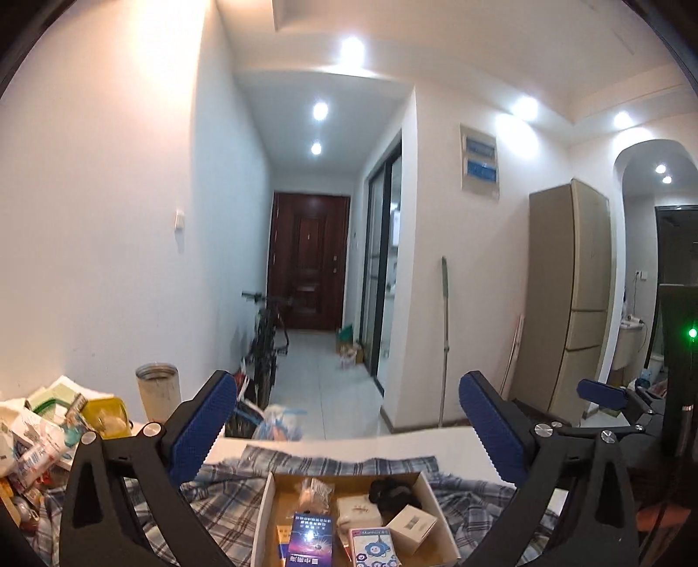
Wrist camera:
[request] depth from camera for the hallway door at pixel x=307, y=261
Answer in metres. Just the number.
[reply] 4.1
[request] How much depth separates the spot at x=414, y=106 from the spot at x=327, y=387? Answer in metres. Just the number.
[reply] 0.9
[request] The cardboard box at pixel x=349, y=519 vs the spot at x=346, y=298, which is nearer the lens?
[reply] cardboard box at pixel x=349, y=519
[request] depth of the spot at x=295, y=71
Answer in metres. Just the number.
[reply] 1.3
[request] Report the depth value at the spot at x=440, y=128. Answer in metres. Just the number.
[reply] 1.5
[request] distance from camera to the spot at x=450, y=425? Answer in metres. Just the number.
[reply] 1.6
